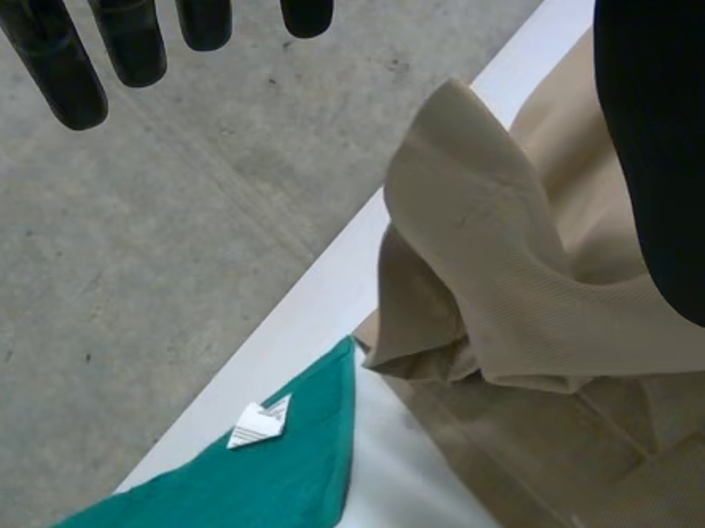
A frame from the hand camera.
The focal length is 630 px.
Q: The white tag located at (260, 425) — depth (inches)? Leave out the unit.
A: 14.5
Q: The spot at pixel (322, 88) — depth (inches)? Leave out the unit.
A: 24.7
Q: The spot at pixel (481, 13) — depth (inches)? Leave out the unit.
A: 27.2
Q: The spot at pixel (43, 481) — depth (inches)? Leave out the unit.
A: 21.4
